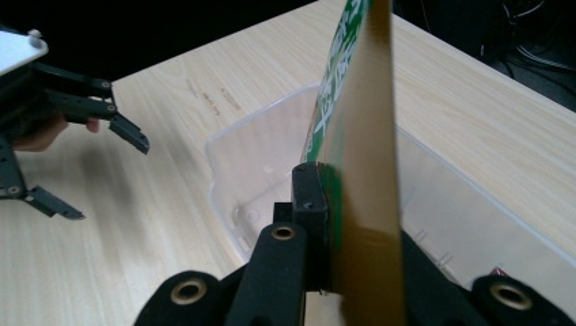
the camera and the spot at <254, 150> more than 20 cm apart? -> yep
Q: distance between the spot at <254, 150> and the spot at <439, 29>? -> about 128.3 cm
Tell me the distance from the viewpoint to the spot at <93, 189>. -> about 32.2 cm
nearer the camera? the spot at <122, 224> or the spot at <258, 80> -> the spot at <122, 224>
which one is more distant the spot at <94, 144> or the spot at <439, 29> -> the spot at <439, 29>
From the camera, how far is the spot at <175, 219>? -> about 29.3 cm
